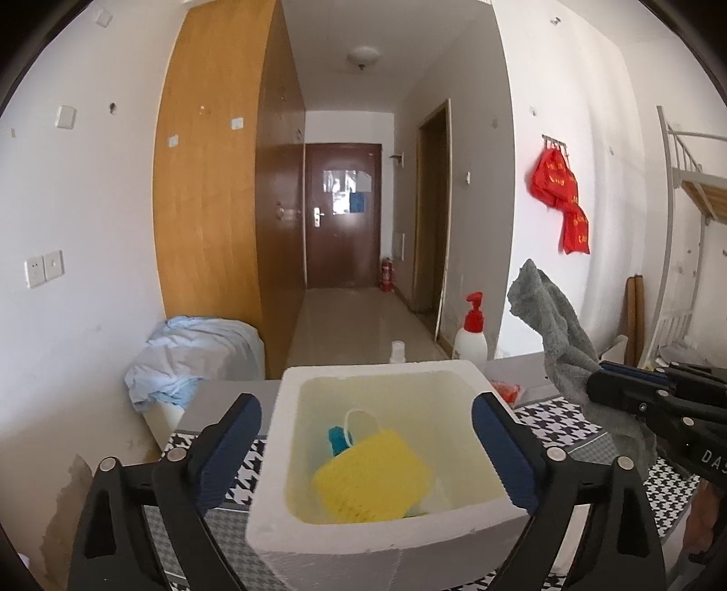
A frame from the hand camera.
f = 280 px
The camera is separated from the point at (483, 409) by ten centimetres.
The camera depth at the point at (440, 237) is two hundred thirty-two centimetres.
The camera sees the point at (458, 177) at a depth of one hundred seventy-five centimetres.
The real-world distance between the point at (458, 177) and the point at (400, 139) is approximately one hundred seventy-seven centimetres.
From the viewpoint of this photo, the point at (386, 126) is three hundred twenty-two centimetres away.
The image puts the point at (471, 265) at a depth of one hundred seventy-two centimetres.
